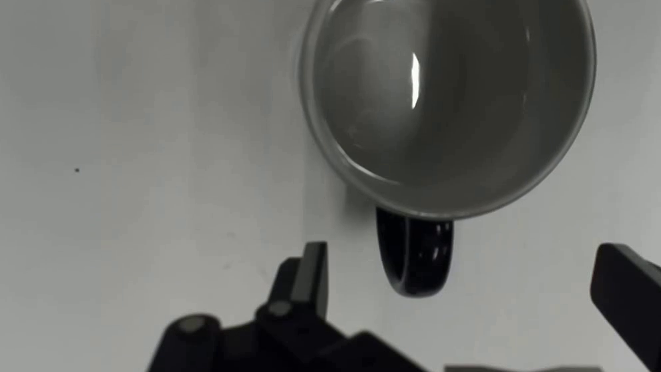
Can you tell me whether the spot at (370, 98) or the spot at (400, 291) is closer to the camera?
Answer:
The spot at (400, 291).
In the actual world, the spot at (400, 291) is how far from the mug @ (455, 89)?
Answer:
9.7 centimeters.
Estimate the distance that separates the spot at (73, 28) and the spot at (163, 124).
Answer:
5.3 centimeters.
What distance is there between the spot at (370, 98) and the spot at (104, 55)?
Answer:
11.9 centimeters.
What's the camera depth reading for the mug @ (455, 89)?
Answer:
22.5 centimeters.
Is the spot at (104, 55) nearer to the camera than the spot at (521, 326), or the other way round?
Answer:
The spot at (104, 55).
